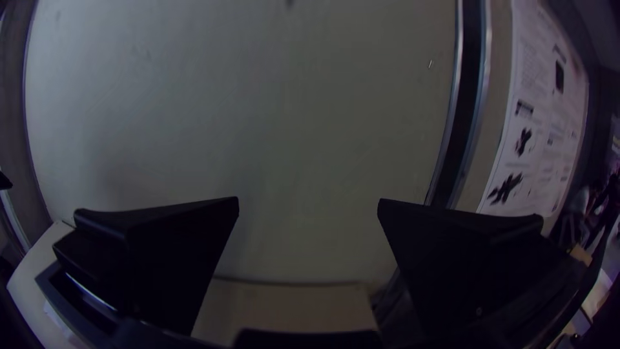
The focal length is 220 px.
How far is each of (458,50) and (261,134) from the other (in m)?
0.47

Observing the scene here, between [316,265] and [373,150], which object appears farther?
[316,265]

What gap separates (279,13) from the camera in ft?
1.15

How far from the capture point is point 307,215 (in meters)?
0.47

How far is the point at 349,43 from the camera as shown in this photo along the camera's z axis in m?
0.37

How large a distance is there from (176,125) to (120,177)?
24.6cm

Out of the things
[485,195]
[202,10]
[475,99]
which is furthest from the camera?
[485,195]

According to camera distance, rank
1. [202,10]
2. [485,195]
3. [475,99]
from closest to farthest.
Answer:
[202,10]
[475,99]
[485,195]

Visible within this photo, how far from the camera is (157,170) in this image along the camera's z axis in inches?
16.34

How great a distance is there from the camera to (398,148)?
439 millimetres

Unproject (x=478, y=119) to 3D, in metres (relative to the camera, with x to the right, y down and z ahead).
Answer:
(0.401, -0.065, 0.412)

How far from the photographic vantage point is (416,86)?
1.324 feet

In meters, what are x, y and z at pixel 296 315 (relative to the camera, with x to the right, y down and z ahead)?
(-0.029, 0.406, 0.423)

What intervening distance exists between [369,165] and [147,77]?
0.50 m

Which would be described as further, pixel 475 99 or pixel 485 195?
pixel 485 195

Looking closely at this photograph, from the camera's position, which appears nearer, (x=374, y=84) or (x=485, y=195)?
(x=374, y=84)

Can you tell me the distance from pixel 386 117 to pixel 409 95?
6.8 centimetres

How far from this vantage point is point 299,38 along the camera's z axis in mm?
366

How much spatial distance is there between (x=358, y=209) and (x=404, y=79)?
296 mm

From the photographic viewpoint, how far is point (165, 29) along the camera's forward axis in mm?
333

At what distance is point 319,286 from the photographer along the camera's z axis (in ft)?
1.71

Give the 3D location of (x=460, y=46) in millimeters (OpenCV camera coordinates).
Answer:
(340, -226, 376)

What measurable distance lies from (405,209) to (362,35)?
0.38m
